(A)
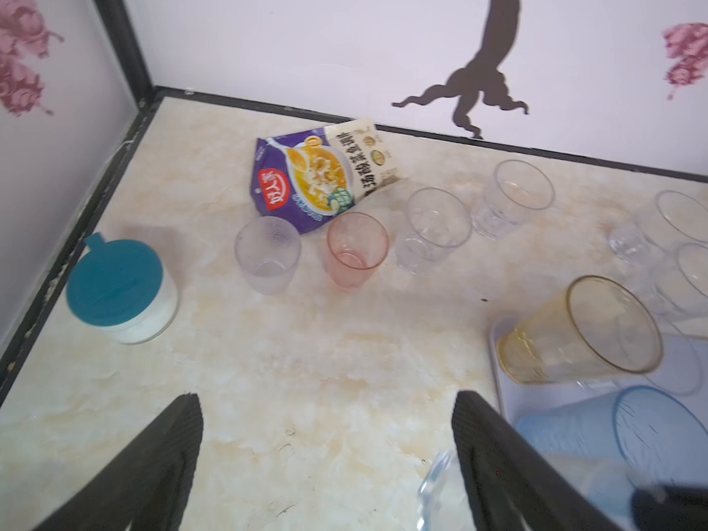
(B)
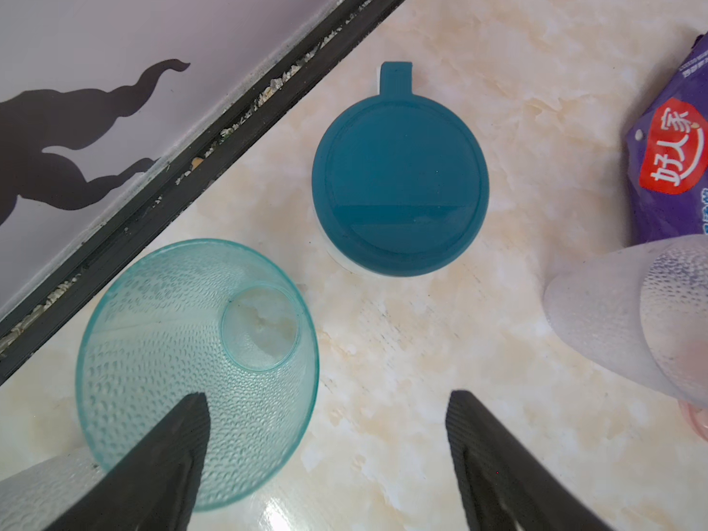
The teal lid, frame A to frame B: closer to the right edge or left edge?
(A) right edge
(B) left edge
(A)
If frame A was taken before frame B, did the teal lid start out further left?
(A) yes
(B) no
(A)
